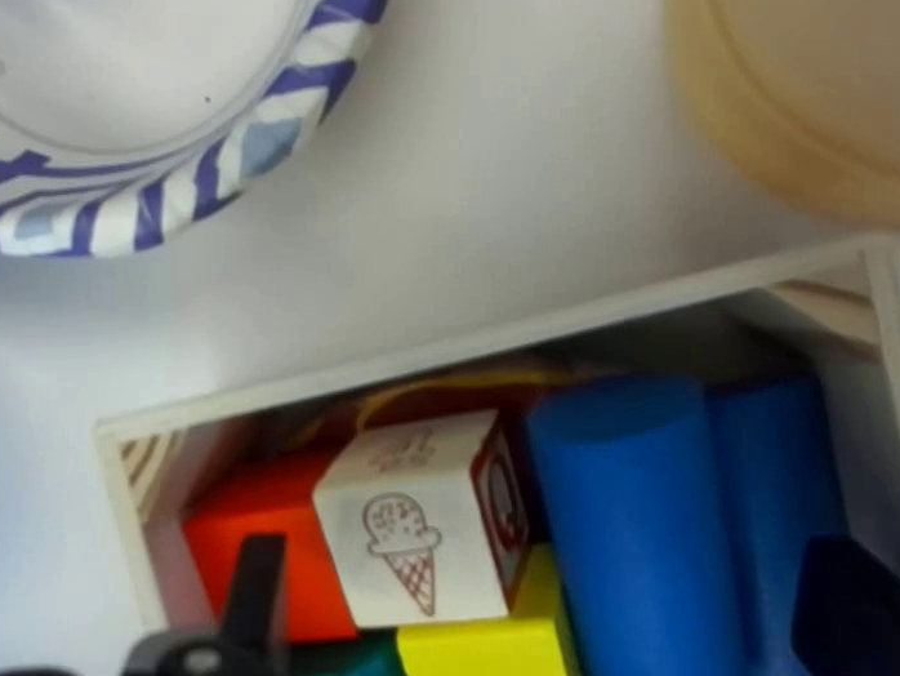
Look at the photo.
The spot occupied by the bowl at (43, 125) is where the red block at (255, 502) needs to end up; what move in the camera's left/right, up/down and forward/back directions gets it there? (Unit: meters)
0.055 m to the left, 0.087 m up and 0.044 m forward.

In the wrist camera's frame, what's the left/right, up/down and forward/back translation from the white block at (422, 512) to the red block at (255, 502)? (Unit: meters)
0.031 m to the left, 0.001 m up and 0.014 m forward.

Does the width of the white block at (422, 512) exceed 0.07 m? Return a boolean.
False

